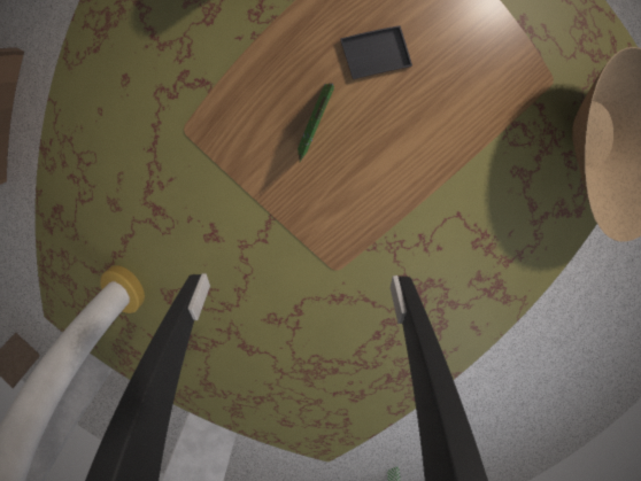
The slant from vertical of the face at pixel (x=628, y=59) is 33 deg.
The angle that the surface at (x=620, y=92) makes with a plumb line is 38 deg.
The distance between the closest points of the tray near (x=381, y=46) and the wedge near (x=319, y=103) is 0.9 inches.
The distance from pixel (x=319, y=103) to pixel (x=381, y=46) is 4.0 inches.
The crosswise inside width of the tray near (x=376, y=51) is 1.8 inches.
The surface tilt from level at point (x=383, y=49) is 0 deg.
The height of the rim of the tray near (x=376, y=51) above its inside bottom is 0.3 inches.
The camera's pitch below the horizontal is 64 deg.
